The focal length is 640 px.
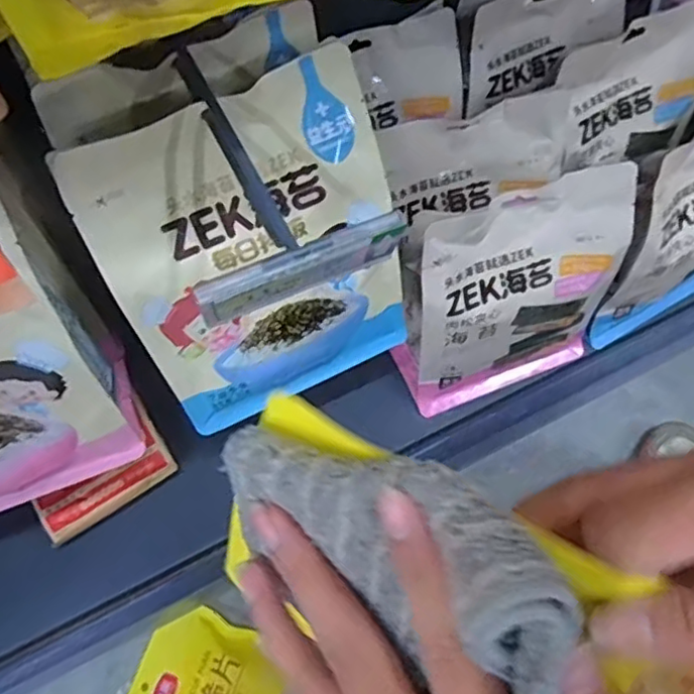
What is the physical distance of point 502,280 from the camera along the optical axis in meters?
0.568

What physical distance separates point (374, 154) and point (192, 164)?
123mm

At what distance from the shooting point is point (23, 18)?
0.222 metres

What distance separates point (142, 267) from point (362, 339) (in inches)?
7.66

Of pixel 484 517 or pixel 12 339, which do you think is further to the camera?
pixel 12 339

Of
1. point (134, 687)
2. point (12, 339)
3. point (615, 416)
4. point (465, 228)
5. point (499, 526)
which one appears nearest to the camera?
point (499, 526)

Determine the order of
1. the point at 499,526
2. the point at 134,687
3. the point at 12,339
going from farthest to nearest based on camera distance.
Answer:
the point at 134,687
the point at 12,339
the point at 499,526

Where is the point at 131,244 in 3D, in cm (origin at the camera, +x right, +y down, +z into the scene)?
(-13.7, -6.5, 41.1)

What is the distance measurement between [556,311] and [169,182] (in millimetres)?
378

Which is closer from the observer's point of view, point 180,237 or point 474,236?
point 180,237

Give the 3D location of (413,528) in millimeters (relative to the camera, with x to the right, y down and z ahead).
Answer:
(19, 51, 181)

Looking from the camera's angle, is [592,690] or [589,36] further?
[589,36]

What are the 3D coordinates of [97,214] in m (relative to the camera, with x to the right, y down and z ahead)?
(-0.154, -0.082, 0.397)

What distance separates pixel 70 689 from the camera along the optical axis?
71.2cm

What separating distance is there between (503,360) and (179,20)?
0.508 m

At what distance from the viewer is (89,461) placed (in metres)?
0.517

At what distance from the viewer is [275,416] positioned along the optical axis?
0.207 meters

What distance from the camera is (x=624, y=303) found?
697 millimetres

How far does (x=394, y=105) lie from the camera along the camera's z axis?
68.4 centimetres

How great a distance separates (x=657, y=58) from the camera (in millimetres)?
663

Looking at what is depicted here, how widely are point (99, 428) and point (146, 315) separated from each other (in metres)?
0.112

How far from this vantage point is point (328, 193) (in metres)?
0.438

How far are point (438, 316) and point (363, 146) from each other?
0.179m
